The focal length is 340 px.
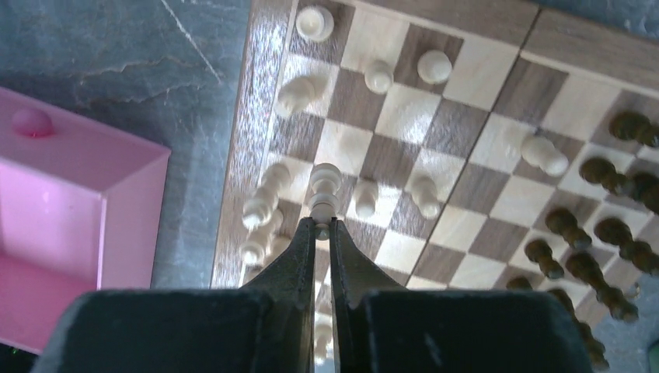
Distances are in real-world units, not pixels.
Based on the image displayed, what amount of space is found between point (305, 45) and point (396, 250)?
0.145 m

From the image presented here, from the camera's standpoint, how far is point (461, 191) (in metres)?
0.210

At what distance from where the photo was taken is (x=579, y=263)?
0.709 ft

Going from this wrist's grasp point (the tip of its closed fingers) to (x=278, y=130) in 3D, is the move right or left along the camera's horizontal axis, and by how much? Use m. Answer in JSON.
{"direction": "left", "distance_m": 0.028}

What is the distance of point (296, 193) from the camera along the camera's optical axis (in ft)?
0.733

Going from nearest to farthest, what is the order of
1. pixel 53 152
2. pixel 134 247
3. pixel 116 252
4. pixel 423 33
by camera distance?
pixel 423 33 → pixel 53 152 → pixel 116 252 → pixel 134 247

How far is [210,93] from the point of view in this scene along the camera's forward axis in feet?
0.743

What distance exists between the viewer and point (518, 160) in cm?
19.8

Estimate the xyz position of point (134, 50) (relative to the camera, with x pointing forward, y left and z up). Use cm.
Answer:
(22.0, 12.8, 9.0)

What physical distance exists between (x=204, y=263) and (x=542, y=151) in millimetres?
265

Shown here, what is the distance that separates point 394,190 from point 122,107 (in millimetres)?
200

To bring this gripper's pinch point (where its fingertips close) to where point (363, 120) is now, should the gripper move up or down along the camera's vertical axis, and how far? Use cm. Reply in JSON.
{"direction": "up", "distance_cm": 5.7}

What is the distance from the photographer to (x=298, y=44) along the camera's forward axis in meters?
0.184

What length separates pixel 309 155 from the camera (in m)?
0.211

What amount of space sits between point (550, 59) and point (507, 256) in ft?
0.413

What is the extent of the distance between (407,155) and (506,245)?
94 millimetres

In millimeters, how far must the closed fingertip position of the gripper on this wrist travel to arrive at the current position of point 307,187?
75

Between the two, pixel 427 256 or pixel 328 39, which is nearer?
pixel 328 39

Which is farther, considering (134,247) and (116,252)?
(134,247)

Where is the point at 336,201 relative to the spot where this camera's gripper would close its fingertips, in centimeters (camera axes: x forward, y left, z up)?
(0.7, -0.6, 1.1)

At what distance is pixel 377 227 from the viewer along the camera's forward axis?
0.746 ft

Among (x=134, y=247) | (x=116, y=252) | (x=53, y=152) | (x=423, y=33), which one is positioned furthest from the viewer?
(x=134, y=247)

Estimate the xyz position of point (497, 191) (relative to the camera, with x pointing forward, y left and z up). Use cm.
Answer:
(20.7, -10.5, -0.3)

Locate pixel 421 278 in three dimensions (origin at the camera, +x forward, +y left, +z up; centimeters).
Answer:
(24.2, -6.8, -6.6)

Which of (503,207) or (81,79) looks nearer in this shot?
(503,207)

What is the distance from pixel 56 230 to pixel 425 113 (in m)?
0.317

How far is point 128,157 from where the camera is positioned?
0.221 m
